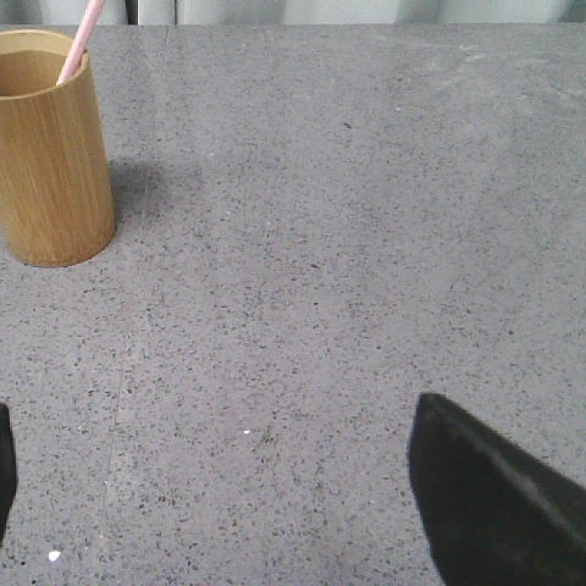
Operator: How far would the fingers have to move in a straight line to touch the bamboo cup?
Robot: Estimated at 25.9 cm.
